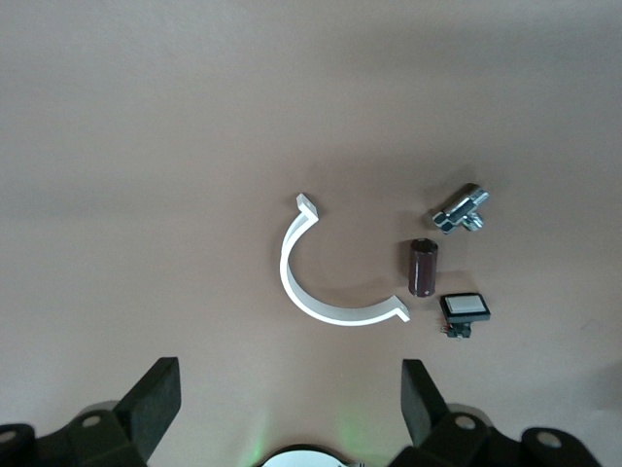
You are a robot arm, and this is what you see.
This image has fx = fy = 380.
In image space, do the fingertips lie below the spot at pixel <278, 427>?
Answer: No.
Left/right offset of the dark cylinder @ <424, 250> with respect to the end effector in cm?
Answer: My estimate is 13 centimeters to the right.
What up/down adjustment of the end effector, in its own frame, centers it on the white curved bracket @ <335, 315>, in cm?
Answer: Move the gripper 6 centimeters down.
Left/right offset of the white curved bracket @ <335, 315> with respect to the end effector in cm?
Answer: My estimate is 4 centimeters to the right.
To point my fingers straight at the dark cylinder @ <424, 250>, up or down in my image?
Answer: Shift up.
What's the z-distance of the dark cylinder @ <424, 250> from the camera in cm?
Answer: 40 centimeters.
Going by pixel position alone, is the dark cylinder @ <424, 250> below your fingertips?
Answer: No.
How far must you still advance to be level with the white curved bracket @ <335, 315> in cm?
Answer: Roughly 29 centimeters ahead of the tips.
